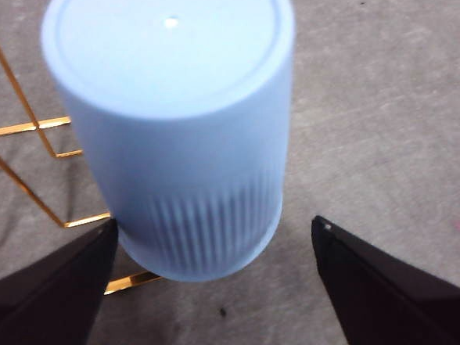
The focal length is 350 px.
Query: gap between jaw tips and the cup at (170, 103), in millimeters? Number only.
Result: 71
